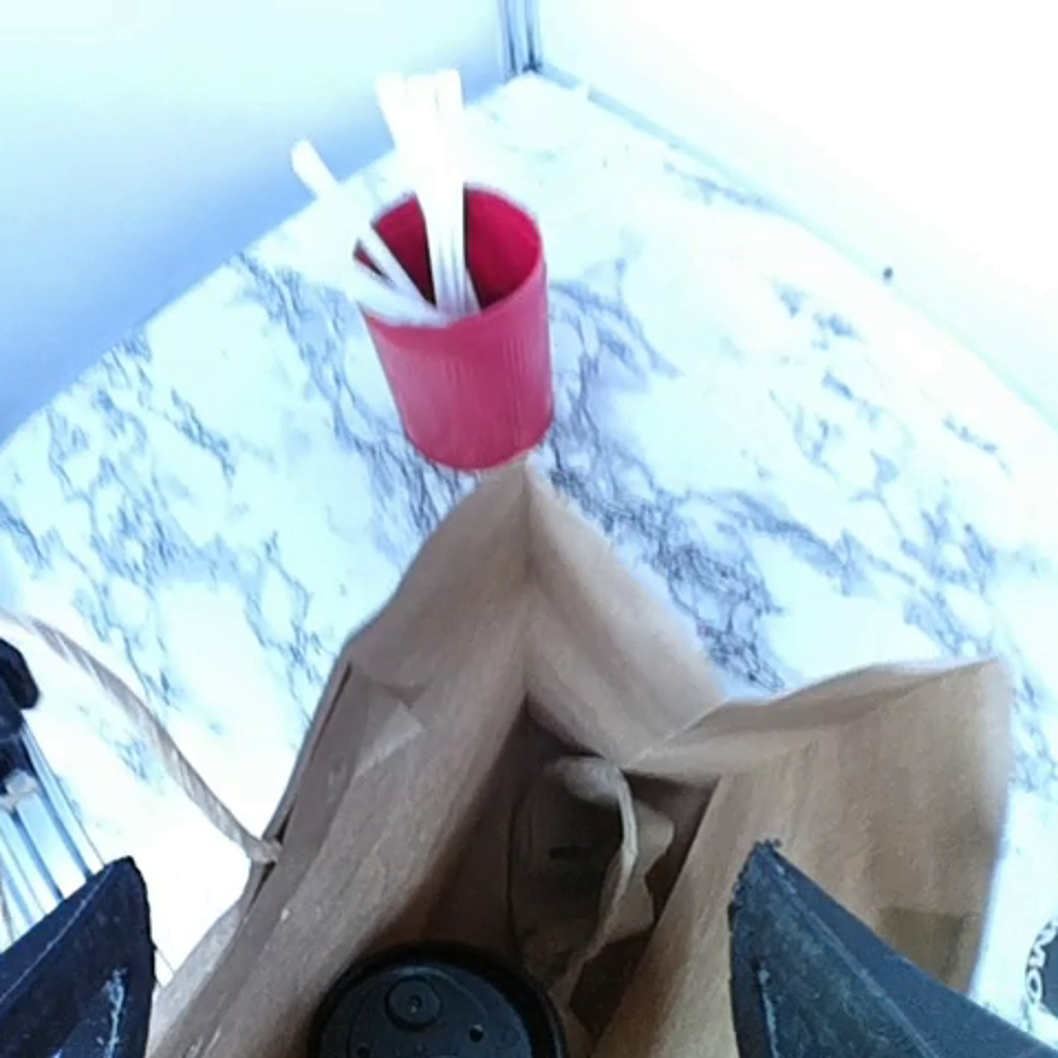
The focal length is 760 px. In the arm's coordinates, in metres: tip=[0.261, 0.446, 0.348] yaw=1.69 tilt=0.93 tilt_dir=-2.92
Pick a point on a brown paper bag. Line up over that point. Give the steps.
Brown paper bag: pixel (827, 754)
Where the gripper would land: (520, 883)
Gap right in the image ~ 0.085 m
Gap up in the image ~ 0.026 m
Image right, in the arm's axes = (cos(yaw), sin(yaw)) = (cos(1.69), sin(1.69)) = (-0.119, 0.993)
Image up, in the arm's axes = (-sin(yaw), cos(yaw)) = (-0.993, -0.119)
Move = gap right * image right + gap up * image up = 0.085 * (-0.119, 0.993) + 0.026 * (-0.993, -0.119) = (-0.036, 0.081) m
Goal = tip + move = (0.261, 0.446) + (-0.036, 0.081) = (0.225, 0.527) m
Length of the move = sqrt((-0.036)**2 + 0.081**2) = 0.089 m
Lined up to begin with (within 0.02 m)? 0.089 >= 0.02, so no
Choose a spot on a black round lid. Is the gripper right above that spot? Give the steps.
Black round lid: pixel (419, 1001)
Where the gripper would land: (520, 883)
Gap right in the image ~ -0.029 m
Gap up in the image ~ -0.040 m
Image right, in the arm's axes = (cos(yaw), sin(yaw)) = (cos(1.69), sin(1.69)) = (-0.119, 0.993)
Image up, in the arm's axes = (-sin(yaw), cos(yaw)) = (-0.993, -0.119)
Move = gap right * image right + gap up * image up = -0.029 * (-0.119, 0.993) + (-0.040) * (-0.993, -0.119) = (0.043, -0.024) m
Goal = tip + move = (0.261, 0.446) + (0.043, -0.024) = (0.304, 0.422) m
Length of the move = sqrt(0.043**2 + (-0.024)**2) = 0.049 m
Lined up (within 0.02 m)? 0.049 >= 0.02, so no
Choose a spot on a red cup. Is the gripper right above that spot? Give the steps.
Red cup: pixel (468, 380)
Where the gripper would land: (520, 883)
Gap right in the image ~ -0.011 m
Gap up in the image ~ 0.256 m
Image right, in the arm's axes = (cos(yaw), sin(yaw)) = (cos(1.69), sin(1.69)) = (-0.119, 0.993)
Image up, in the arm's axes = (-sin(yaw), cos(yaw)) = (-0.993, -0.119)
Move = gap right * image right + gap up * image up = -0.011 * (-0.119, 0.993) + 0.256 * (-0.993, -0.119) = (-0.253, -0.041) m
Goal = tip + move = (0.261, 0.446) + (-0.253, -0.041) = (0.008, 0.405) m
Length of the move = sqrt((-0.253)**2 + (-0.041)**2) = 0.256 m
Lined up (within 0.02 m)? 0.256 >= 0.02, so no
